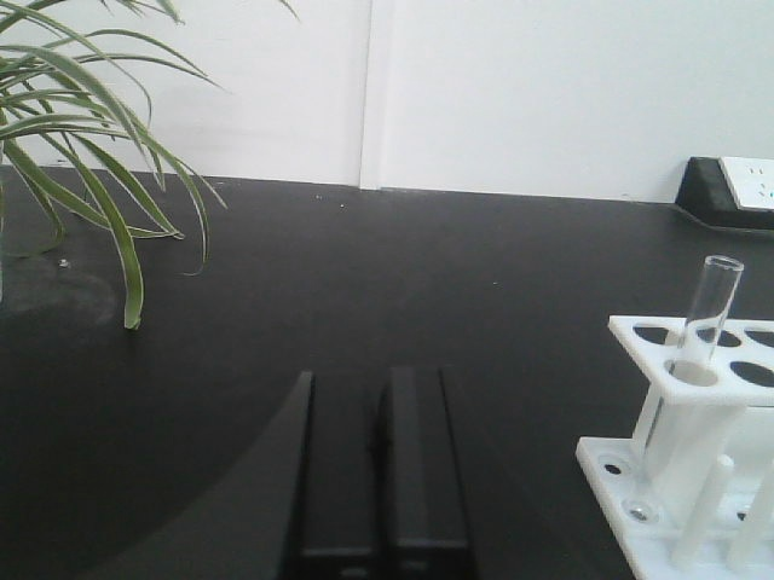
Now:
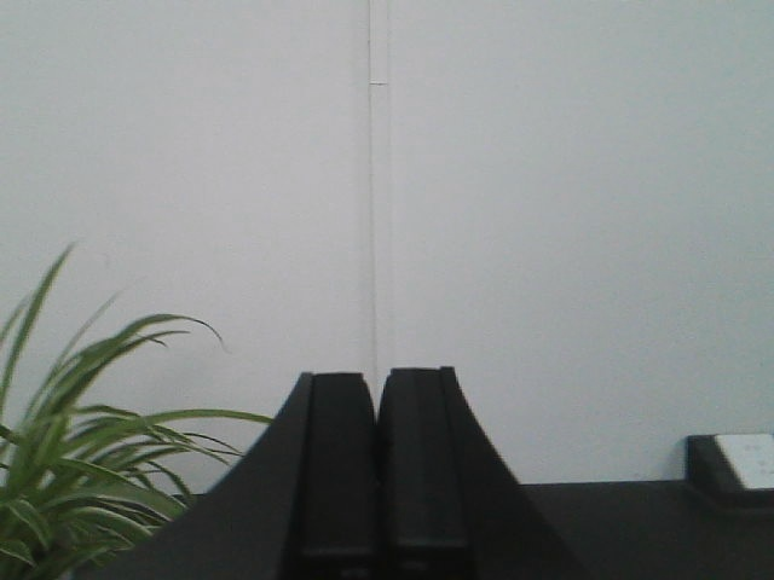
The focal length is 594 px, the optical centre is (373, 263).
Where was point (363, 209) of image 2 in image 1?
out of view
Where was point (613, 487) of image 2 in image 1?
[602, 203]
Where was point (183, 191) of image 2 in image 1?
out of view
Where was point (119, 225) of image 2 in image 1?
out of view
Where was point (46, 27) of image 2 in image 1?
out of view
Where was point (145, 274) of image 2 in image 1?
out of view
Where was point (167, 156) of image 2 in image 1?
out of view
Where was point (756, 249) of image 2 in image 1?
out of view
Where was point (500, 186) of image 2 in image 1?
out of view
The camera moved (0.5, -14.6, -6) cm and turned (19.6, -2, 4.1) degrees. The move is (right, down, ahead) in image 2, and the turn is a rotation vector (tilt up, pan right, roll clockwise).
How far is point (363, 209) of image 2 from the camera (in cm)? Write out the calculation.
Same point in image 1: out of view, so can't triangulate
Estimated depth: about 82.0 cm
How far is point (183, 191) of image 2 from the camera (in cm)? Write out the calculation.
Same point in image 1: out of view, so can't triangulate
Estimated depth: about 80.2 cm
